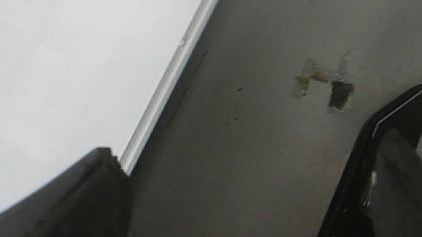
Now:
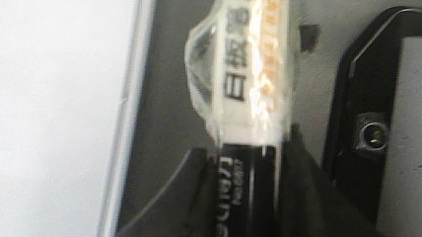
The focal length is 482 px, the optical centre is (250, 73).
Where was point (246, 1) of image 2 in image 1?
moved
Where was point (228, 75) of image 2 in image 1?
moved
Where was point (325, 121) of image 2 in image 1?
[340, 176]
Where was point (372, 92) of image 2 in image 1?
hidden
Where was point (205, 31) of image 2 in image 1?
moved
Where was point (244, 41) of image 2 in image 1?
moved
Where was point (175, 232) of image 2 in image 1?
on the gripper
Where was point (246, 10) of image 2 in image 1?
moved
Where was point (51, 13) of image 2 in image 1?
out of view
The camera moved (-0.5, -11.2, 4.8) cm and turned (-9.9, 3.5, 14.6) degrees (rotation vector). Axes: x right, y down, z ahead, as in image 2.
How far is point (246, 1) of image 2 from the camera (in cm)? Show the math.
In image 1: it moved, so can't triangulate
Depth ~ 10.9 cm
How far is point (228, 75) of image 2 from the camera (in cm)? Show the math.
In image 1: it moved, so can't triangulate
Depth ~ 10.9 cm
